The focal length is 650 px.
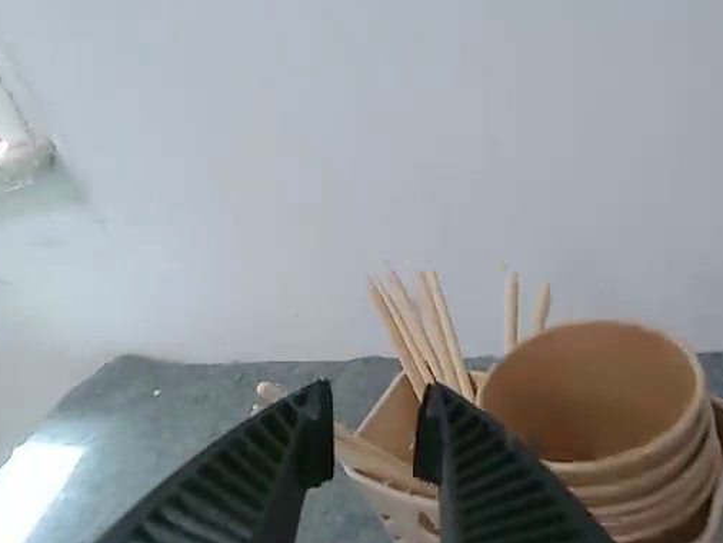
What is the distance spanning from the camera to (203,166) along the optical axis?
1.797ft

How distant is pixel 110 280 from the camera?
70.9 cm

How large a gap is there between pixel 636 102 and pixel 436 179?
14.2cm

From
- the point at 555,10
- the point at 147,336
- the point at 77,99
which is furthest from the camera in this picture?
the point at 147,336

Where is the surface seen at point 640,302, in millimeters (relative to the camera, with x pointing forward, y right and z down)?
(482, 207, 23)

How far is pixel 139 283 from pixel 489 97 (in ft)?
1.432

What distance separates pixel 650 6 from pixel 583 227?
15.2 cm

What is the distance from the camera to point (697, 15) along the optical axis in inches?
14.09

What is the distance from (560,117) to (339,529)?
30.8 cm

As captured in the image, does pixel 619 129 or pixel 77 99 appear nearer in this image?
pixel 619 129

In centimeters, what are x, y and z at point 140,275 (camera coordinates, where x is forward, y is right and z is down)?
(68.3, -23.2, 0.4)

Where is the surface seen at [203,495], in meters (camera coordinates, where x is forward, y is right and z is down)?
(0.093, -0.022, 0.032)

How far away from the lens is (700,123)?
39.2cm

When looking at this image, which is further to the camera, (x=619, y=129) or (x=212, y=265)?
(x=212, y=265)

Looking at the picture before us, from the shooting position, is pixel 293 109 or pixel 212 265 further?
pixel 212 265

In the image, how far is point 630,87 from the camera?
0.393 metres

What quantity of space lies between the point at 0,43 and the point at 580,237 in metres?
0.494

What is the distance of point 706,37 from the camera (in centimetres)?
36.3

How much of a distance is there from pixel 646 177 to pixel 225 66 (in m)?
0.306

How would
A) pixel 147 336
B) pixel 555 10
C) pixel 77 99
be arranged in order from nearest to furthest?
pixel 555 10 < pixel 77 99 < pixel 147 336

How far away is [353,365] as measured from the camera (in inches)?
24.11

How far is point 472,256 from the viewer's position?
512 millimetres

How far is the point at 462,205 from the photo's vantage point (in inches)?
19.02
